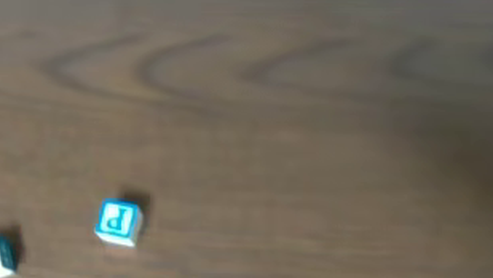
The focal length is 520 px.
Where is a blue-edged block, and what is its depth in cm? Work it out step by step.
Position in the image: (122, 218)
Endpoints: (114, 243), (125, 201)
Apparent size = √((125 - 114)² + (243 - 201)²) = 43 px
Real size ≈ 3.6 cm
Depth = focal length · real size / apparent size = 520 · 3.6 / 43 = 43.5 cm
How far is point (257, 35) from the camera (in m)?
0.504
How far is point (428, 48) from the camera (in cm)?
48.7
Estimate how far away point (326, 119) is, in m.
0.474
